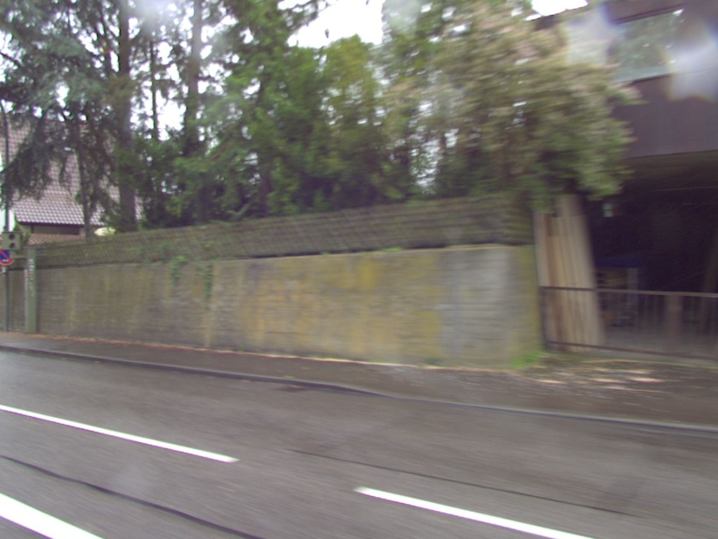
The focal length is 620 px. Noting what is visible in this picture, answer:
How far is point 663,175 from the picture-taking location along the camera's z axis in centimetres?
1327

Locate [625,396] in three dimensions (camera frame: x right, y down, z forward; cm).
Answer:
(333, 156, 829)

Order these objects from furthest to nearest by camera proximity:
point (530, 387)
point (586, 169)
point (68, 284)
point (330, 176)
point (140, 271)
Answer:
point (68, 284) > point (140, 271) > point (330, 176) > point (586, 169) > point (530, 387)

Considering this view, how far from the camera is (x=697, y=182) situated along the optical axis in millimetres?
13973

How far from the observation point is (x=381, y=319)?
11339 millimetres

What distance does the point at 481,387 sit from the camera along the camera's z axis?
33.8 feet

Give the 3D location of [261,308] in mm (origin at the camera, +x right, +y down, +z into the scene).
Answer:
(-2071, 787, 12857)

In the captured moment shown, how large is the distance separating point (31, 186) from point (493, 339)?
1710 centimetres

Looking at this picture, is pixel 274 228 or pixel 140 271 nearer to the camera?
pixel 274 228

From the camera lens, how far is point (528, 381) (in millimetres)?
9865

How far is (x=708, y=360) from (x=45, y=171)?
1867 cm

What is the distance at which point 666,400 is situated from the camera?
7.98m

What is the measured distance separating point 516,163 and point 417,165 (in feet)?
5.69

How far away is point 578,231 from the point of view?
39.1 ft

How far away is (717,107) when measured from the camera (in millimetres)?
9959

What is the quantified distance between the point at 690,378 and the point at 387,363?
449 centimetres

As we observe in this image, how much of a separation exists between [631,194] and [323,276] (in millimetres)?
9320

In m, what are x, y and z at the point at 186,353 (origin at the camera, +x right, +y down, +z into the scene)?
(-3.77, 1.79, 13.14)

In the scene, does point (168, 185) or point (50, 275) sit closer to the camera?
point (168, 185)

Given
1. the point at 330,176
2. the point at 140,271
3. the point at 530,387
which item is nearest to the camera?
the point at 530,387

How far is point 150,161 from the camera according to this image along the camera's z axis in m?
15.4

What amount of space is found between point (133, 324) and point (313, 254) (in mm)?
5978
